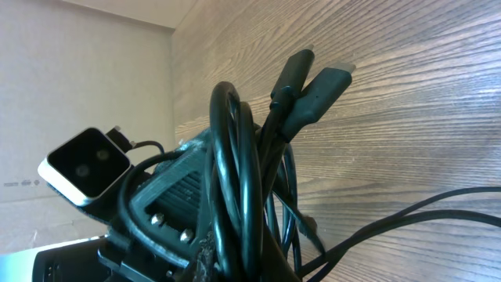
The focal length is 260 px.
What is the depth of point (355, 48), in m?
0.35
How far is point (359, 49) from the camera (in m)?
0.34
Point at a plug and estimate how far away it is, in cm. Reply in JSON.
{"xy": [331, 82], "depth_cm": 10.3}
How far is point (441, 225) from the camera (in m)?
0.27
